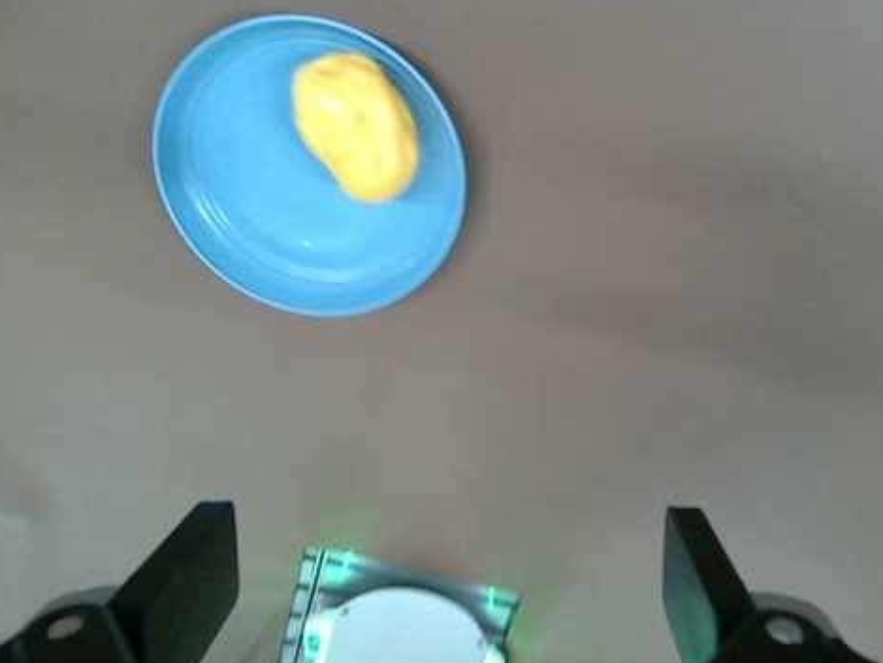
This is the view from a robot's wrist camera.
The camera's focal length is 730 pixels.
- To set a sponge in the same half of the image as the part of the plate at (277,243), should the robot put it in the left or right half?
- left
- Which half of the photo should I crop off to remove the part of the plate at (277,243), left or right?
- left
